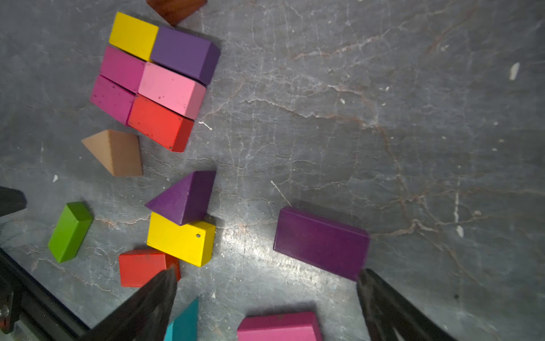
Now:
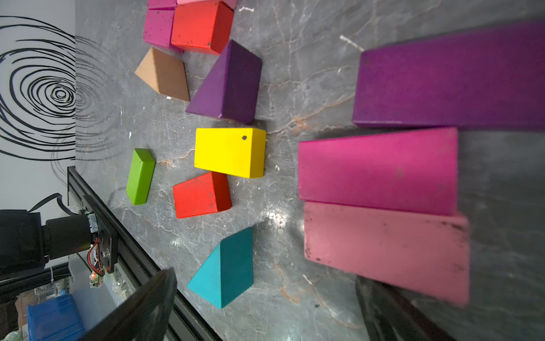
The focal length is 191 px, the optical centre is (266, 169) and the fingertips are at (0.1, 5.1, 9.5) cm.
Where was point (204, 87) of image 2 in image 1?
[166, 196]
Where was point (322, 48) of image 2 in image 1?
[259, 183]
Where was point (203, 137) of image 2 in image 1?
[158, 224]
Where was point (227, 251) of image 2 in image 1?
[178, 325]
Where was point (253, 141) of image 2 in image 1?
[206, 239]
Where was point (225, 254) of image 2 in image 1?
[176, 328]
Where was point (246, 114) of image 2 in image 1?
[200, 212]
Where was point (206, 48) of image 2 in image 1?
[167, 148]
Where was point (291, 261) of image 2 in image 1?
[229, 326]
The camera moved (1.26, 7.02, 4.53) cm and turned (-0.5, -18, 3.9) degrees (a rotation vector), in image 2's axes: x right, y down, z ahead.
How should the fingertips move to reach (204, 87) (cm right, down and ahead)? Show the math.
In image 1: (166, 196)
Lens distortion: small
Without the rotation = (166, 196) rotated by (0.5, 18, -3.9) degrees = (235, 196)
Disparity in y = 196 - 87 = 109 px
Pixels from centre = 196 - 169 = 27 px
Depth = (focal length * move down - pixels from centre * move ahead) / disparity = (191 * 7.02 - 27 * 4.53) / 109 = (1340.82 - 122.31) / 109 = 1218.51 / 109 = 11.2 cm
Right of the camera ~ -3.7 cm
Down from the camera ~ -4.5 cm
From the fingertips = (right, down, depth) - fingertips = (-3.7, -4.5, 11.2) - (0.1, 5.1, 9.5) = (-3.8, -9.6, 1.7) cm
Between the fingers? no
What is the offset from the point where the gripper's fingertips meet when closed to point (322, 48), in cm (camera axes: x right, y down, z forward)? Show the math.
In image 1: (259, 183)
Lens distortion: small
Without the rotation = (259, 183) rotated by (0.5, 18, -3.9) degrees = (321, 180)
Disparity in y = 180 - 48 = 132 px
Pixels from centre = 180 - 169 = 11 px
Depth = (focal length * move down - pixels from centre * move ahead) / disparity = (191 * 7.02 - 11 * 4.53) / 132 = (1340.82 - 49.83) / 132 = 1290.99 / 132 = 9.8 cm
Right of the camera ~ 2.8 cm
Down from the camera ~ -5.8 cm
From the fingertips = (right, down, depth) - fingertips = (2.8, -5.8, 9.8) - (0.1, 5.1, 9.5) = (2.7, -10.9, 0.3) cm
Between the fingers? no
